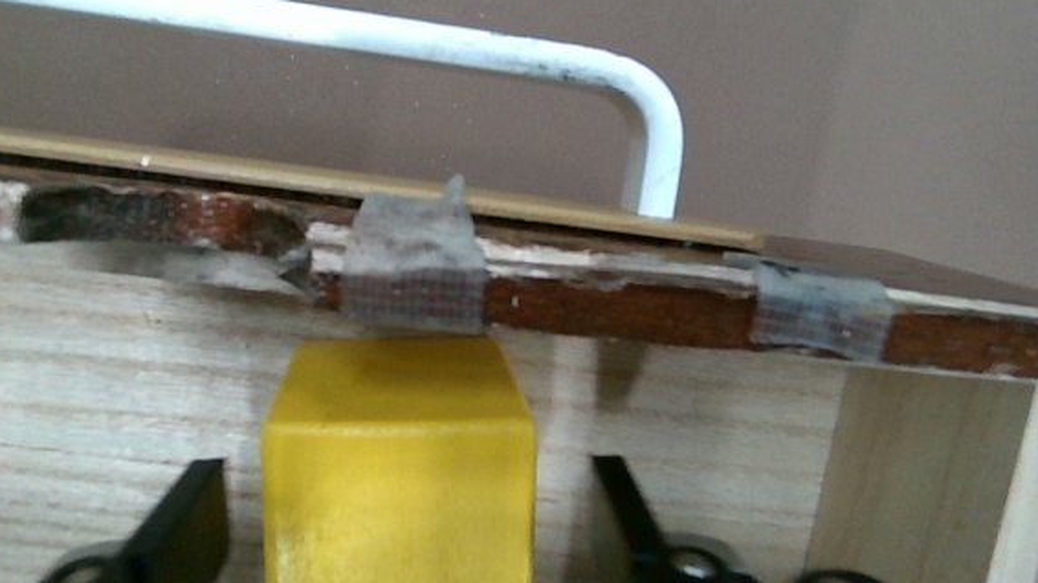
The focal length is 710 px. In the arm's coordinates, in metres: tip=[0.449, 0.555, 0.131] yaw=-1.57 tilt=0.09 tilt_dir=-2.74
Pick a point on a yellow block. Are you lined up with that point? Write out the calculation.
Yellow block: pixel (395, 484)
Where the gripper would land: (409, 477)
Error right in the image ≈ -0.001 m
Error up in the image ≈ 0.022 m
Image right, in the arm's axes = (cos(yaw), sin(yaw)) = (cos(-1.57), sin(-1.57)) = (0.001, -1.000)
Image up, in the arm's axes = (-sin(yaw), cos(yaw)) = (1.000, 0.001)
Move = error right × image right + error up × image up = -0.001 × (0.001, -1.000) + 0.022 × (1.000, 0.001) = (0.022, 0.001) m
New position = tip + move = (0.449, 0.555) + (0.022, 0.001) = (0.471, 0.556) m
Length of the move = √(0.022² + 0.001²) = 0.022 m
Lined up (within 0.02 m)? 0.022 ≥ 0.02, so no
